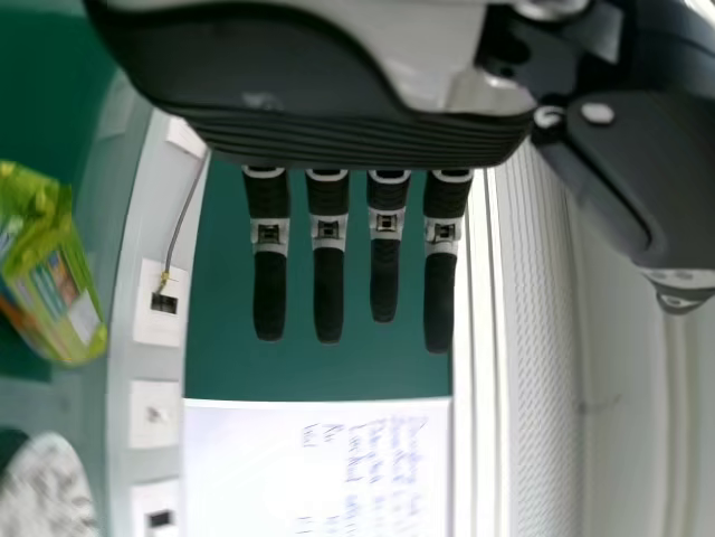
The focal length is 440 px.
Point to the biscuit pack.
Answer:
(56, 274)

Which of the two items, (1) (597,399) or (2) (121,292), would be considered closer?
(2) (121,292)

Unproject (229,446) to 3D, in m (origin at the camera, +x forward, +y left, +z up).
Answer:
(0.556, 0.189, -0.265)

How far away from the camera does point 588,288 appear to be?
87.8cm

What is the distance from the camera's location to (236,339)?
58.5 centimetres

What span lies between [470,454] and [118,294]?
0.605m

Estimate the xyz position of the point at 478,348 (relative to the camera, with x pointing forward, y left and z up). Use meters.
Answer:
(0.741, -0.198, -0.161)

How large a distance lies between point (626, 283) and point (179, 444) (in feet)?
2.763

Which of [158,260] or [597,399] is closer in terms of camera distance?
[158,260]

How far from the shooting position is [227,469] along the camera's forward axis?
547 mm

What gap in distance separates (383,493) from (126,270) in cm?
50.5

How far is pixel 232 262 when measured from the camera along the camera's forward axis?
600 mm

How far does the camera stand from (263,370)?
595mm

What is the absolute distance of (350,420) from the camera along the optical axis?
637mm

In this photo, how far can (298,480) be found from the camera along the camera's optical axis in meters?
0.588

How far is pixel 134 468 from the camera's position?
43.2cm

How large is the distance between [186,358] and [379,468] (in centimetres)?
34.1
